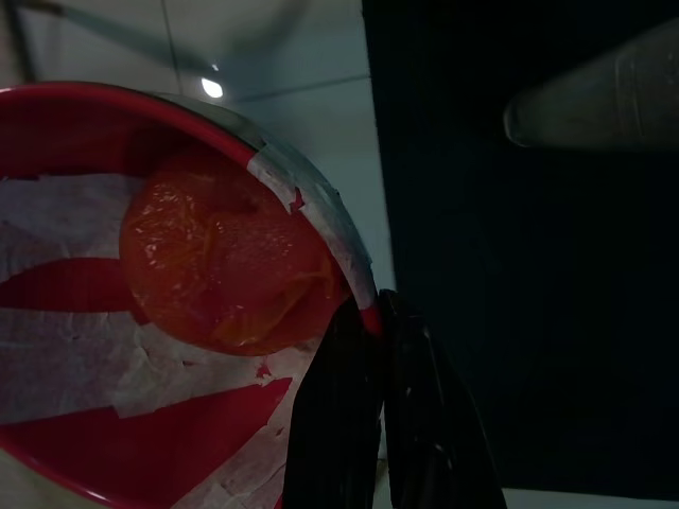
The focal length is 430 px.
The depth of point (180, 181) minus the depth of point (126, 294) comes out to -27 millimeters.
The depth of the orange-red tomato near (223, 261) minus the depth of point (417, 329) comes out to 57 millimeters.
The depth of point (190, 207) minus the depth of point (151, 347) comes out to -25 millimeters.
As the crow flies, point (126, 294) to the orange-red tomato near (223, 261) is 51 millimeters.
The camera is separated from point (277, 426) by 151 millimeters.
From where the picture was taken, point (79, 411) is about 145 millimeters away.
